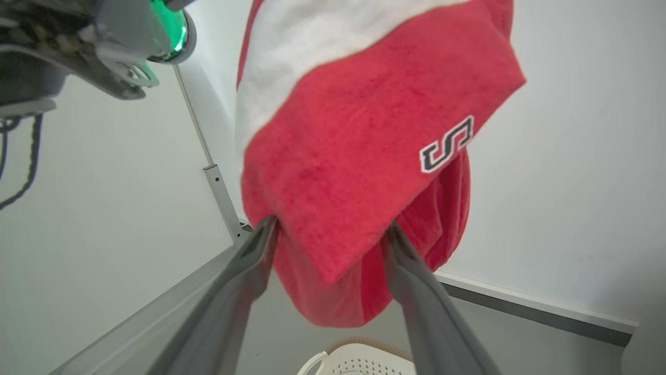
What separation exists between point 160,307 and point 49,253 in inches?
12.02

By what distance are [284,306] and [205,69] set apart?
0.791 meters

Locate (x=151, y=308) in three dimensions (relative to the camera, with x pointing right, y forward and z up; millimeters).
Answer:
(-526, 736, -297)

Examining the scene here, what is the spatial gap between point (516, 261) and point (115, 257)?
98.5 centimetres

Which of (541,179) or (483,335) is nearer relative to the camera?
(541,179)

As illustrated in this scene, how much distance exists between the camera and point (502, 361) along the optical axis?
50.7cm

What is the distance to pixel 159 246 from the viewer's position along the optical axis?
731 mm

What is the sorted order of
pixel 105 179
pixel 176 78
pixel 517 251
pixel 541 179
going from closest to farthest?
pixel 541 179 < pixel 517 251 < pixel 105 179 < pixel 176 78

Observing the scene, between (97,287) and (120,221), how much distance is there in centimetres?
17.8

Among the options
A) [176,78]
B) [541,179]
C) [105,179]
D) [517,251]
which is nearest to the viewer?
[541,179]

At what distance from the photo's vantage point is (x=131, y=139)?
2.158 ft

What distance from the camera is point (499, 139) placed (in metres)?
0.456

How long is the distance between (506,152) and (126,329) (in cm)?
103.0

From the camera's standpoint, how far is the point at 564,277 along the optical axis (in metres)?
0.498

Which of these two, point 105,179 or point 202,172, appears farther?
point 202,172

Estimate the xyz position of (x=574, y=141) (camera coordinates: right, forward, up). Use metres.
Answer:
(0.401, 0.393, 0.108)

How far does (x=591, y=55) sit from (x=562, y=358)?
1.829 ft

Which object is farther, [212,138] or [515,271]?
[212,138]

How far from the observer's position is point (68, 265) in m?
0.589

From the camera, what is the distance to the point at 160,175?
2.349 ft

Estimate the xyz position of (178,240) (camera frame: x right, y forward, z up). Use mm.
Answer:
(-462, 770, -98)

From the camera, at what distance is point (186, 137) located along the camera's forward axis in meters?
0.764

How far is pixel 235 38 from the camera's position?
2.251 ft
